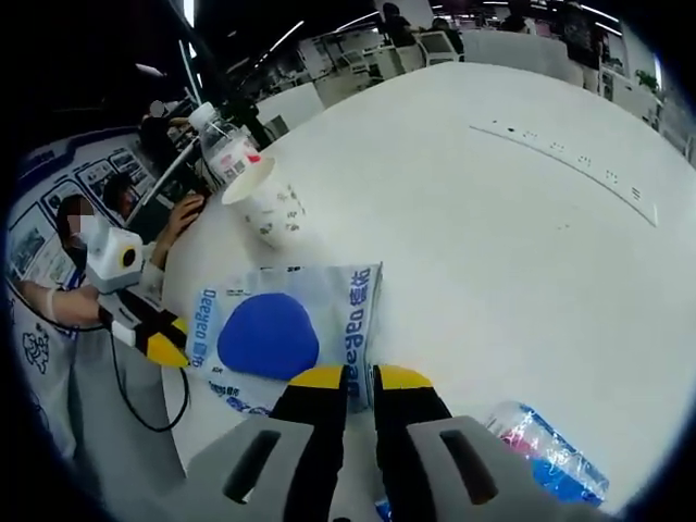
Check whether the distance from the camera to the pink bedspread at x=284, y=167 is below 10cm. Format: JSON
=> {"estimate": null}
nearer the camera? point x=227, y=139 or point x=364, y=421
Format: JSON
=> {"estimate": "point x=364, y=421"}
